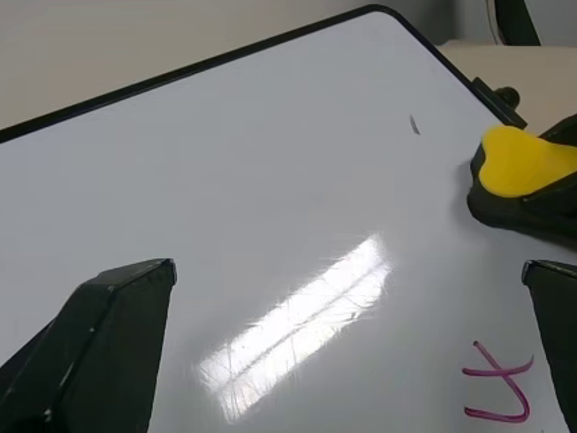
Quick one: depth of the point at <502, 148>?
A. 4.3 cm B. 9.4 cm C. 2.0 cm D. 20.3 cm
D
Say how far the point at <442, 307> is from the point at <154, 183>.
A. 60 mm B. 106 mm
B
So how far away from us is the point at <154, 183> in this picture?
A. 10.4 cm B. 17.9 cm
B
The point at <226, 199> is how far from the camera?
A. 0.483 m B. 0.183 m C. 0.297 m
B
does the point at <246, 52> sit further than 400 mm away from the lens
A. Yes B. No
B
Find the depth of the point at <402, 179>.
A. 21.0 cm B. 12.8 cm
A
